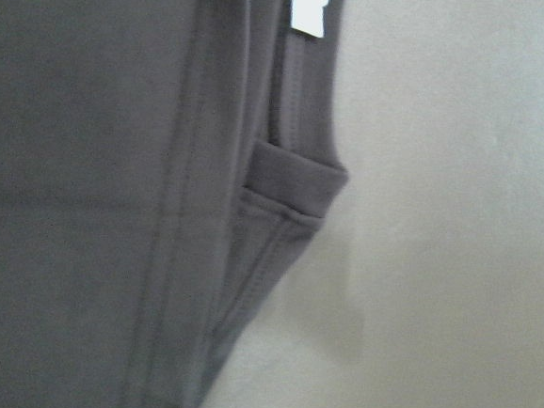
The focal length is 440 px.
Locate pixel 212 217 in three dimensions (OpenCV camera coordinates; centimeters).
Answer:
(-2.0, 0.4, 14.4)

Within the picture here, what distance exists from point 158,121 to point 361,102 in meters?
0.076

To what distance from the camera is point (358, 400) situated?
0.586 ft

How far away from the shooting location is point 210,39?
136 millimetres

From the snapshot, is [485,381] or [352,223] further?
[485,381]

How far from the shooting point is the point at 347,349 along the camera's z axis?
0.174 metres

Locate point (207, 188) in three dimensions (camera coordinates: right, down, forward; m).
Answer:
(-0.021, -0.005, 0.142)

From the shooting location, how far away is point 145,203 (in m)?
0.136

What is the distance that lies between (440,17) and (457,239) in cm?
9.3

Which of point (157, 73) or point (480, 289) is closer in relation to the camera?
point (157, 73)

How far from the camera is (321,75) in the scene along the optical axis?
0.499 ft

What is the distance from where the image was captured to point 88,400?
137 millimetres

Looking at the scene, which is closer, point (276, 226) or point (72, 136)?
point (72, 136)

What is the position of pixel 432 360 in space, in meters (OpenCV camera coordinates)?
(0.071, 0.069, 0.192)

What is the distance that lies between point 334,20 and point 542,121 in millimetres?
119

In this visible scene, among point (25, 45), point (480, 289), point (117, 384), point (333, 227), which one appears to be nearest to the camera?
point (25, 45)

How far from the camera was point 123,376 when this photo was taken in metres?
0.140

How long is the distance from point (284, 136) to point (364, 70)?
42mm

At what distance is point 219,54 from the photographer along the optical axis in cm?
13.8

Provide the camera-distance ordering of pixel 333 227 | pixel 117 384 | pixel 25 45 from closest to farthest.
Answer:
pixel 25 45 → pixel 117 384 → pixel 333 227

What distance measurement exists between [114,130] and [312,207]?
70 millimetres

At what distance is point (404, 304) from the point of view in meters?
0.182

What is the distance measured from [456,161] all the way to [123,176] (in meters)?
0.134
